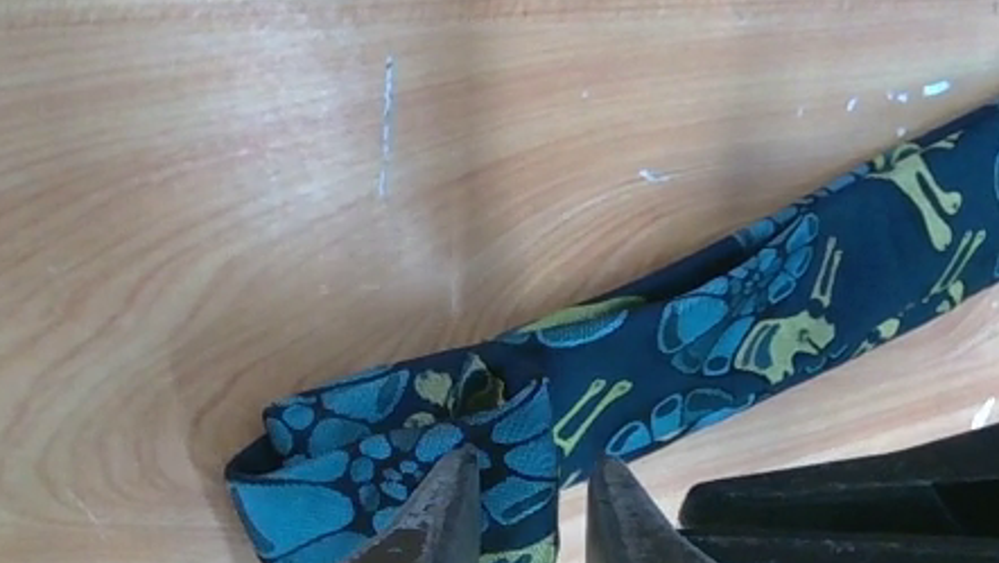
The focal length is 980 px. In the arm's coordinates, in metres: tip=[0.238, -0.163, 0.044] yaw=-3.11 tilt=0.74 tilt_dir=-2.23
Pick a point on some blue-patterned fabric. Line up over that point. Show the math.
Blue-patterned fabric: pixel (667, 353)
Going straight down, the gripper lands at: (463, 416)
Offset right in the image ≈ 0.043 m
Offset up in the image ≈ 0.005 m
Image right, in the arm's axes = (cos(yaw), sin(yaw)) = (cos(-3.11), sin(-3.11)) = (-1.000, -0.032)
Image up, in the arm's axes = (-sin(yaw), cos(yaw)) = (0.032, -1.000)
Move = offset right × image right + offset up × image up = 0.043 × (-1.000, -0.032) + 0.005 × (0.032, -1.000) = (-0.043, -0.006) m
Target = tip + move = (0.238, -0.163) + (-0.043, -0.006) = (0.195, -0.169) m
Length of the move = √((-0.043)² + (-0.006)²) = 0.043 m
Already lined up (within 0.02 m)? 0.043 ≥ 0.02, so no
